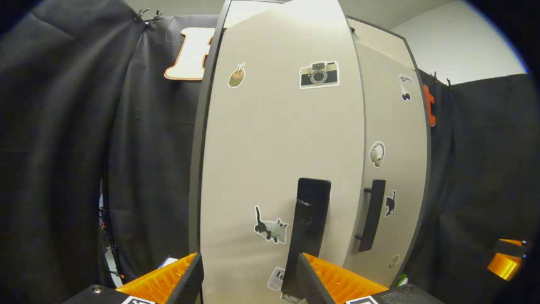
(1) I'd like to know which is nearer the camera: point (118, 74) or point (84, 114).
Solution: point (84, 114)
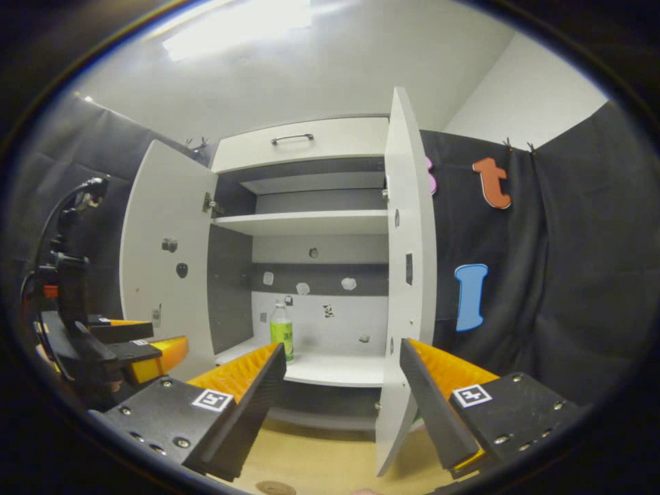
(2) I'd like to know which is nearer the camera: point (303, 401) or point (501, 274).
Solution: point (303, 401)
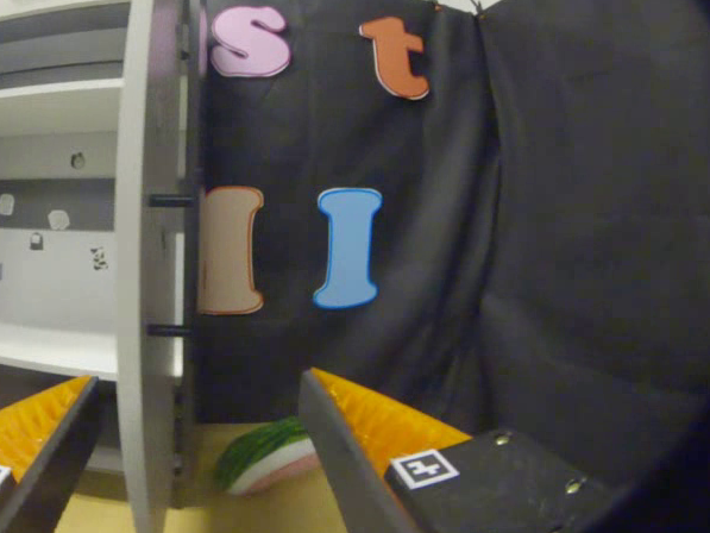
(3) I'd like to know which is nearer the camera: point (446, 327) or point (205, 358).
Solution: point (205, 358)
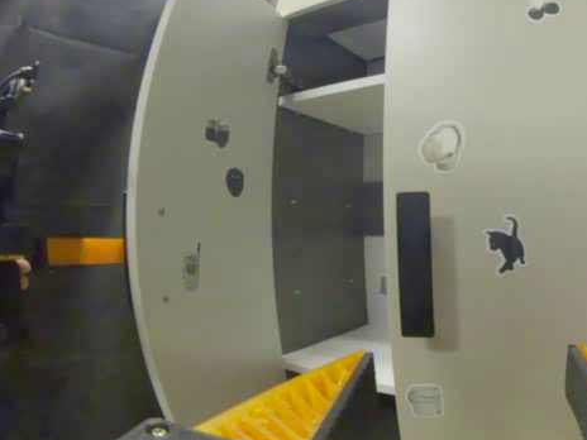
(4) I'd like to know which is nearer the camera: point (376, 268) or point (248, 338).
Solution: point (248, 338)
